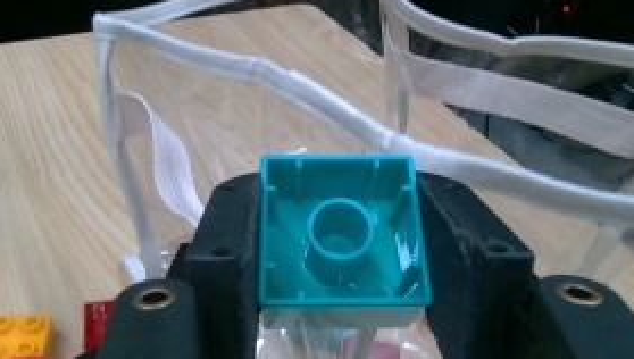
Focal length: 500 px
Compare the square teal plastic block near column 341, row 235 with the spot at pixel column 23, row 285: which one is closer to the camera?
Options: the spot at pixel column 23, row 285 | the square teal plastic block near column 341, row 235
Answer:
the square teal plastic block near column 341, row 235
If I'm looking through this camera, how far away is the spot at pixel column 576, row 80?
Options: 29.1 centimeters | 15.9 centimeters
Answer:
29.1 centimeters
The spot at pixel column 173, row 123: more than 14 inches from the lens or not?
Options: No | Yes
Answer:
No
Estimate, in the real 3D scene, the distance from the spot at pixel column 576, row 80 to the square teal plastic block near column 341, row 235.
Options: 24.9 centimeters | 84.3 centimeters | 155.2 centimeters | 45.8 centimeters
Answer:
24.9 centimeters
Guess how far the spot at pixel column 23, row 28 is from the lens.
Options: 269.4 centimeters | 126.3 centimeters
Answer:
126.3 centimeters
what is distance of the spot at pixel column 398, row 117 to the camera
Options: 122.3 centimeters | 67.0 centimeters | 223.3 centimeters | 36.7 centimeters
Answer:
36.7 centimeters
